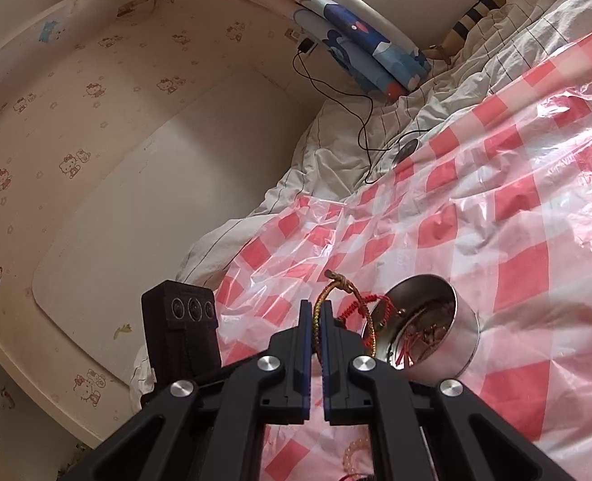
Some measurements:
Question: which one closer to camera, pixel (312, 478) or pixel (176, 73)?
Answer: Pixel (312, 478).

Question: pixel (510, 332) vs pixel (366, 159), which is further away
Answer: Pixel (366, 159).

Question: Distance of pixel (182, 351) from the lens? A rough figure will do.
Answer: Approximately 19 cm.

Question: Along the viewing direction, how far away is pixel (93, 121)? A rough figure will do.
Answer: Approximately 79 cm.

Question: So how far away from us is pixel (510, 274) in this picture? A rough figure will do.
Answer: Approximately 19 cm.

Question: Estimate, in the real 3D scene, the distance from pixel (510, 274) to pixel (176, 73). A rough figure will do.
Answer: Approximately 134 cm.

